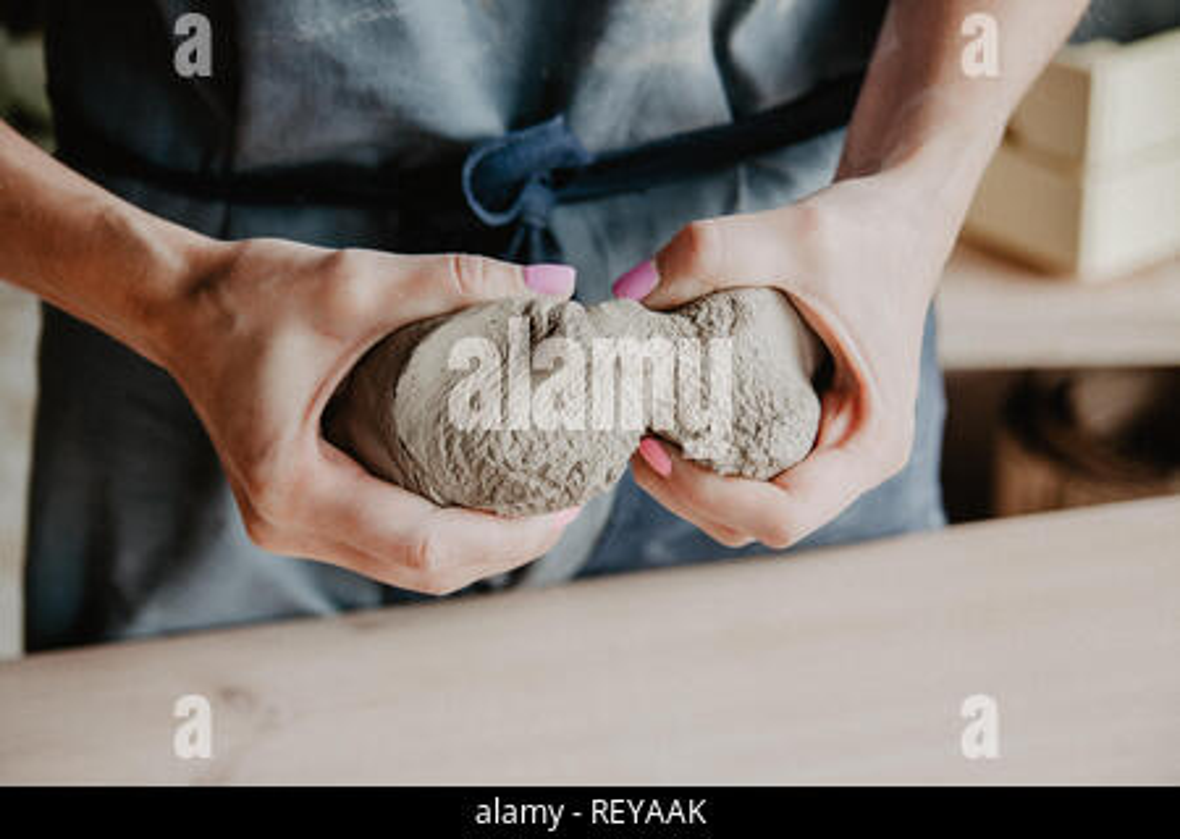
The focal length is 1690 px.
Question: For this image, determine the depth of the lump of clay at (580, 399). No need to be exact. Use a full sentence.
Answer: From where the picture was taken, the lump of clay at (580, 399) is about 22 in away.

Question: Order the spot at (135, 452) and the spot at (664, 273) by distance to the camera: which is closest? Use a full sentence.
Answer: Looking at the spot at (135, 452) and the spot at (664, 273), the camera sits closer to the spot at (664, 273).

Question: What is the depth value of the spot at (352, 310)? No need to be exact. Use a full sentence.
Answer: The distance from the camera to the spot at (352, 310) is 23 in.

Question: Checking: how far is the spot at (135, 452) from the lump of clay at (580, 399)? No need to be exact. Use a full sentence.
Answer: The real-world distance between the spot at (135, 452) and the lump of clay at (580, 399) is approximately 10 in.

